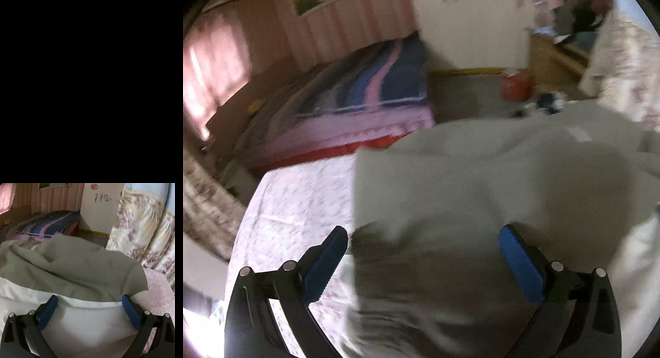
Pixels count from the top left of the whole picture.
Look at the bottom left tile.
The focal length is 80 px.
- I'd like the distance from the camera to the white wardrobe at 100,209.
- Maybe 1.709 metres.
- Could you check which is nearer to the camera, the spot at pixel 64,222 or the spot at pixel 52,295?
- The closer one is the spot at pixel 52,295.
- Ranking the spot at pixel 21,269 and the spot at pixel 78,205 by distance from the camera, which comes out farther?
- Probably the spot at pixel 78,205.
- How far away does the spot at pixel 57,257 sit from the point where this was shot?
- 0.141 metres, roughly.
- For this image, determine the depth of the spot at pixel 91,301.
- The depth is 0.116 metres.
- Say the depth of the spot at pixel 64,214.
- It's roughly 1.656 metres from the lens.
